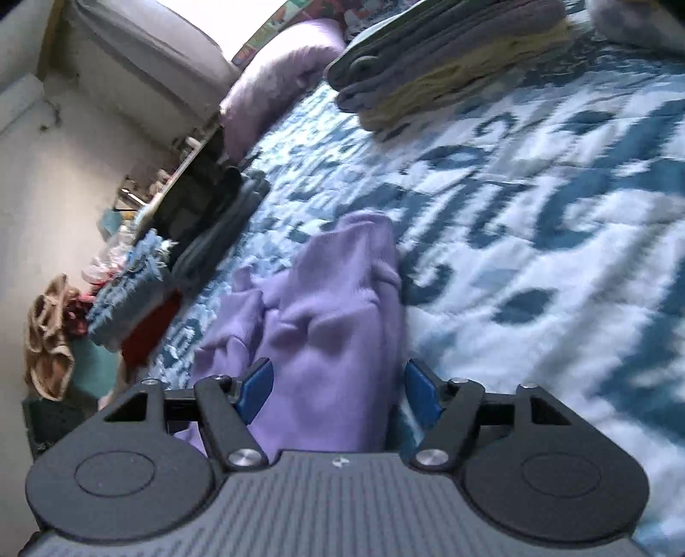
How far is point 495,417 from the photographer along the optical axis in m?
0.077

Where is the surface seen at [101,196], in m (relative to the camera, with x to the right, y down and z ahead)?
(-1.494, -0.581, 1.532)

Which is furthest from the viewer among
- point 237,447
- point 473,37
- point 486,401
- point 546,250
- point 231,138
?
point 231,138

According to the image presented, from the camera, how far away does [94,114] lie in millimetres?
1507

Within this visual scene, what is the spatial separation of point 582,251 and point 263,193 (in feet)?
1.578

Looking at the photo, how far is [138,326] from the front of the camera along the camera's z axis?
0.554 metres

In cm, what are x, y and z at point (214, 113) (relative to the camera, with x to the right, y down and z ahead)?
(-73.5, -102.8, 157.3)

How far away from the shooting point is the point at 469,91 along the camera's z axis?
0.252 metres

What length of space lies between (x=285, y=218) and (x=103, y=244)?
5.805ft

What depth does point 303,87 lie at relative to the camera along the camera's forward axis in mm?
1023

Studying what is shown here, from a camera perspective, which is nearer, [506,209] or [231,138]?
[506,209]

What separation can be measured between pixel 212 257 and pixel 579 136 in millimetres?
506

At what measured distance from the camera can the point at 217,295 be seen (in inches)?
15.81

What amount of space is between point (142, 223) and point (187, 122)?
858mm

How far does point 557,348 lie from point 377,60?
316 millimetres

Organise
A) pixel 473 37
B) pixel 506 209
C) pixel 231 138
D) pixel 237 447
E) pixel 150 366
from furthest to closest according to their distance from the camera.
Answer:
pixel 231 138 → pixel 150 366 → pixel 473 37 → pixel 506 209 → pixel 237 447

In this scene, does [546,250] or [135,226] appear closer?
[546,250]

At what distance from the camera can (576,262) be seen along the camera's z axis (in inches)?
4.48

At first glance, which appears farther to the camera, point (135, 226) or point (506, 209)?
point (135, 226)

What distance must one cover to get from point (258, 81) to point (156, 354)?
1.042 m

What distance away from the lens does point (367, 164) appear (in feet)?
1.002

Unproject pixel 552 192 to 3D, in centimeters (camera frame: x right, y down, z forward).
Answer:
(11.4, -5.2, 13.9)

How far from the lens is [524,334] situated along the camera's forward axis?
119 millimetres
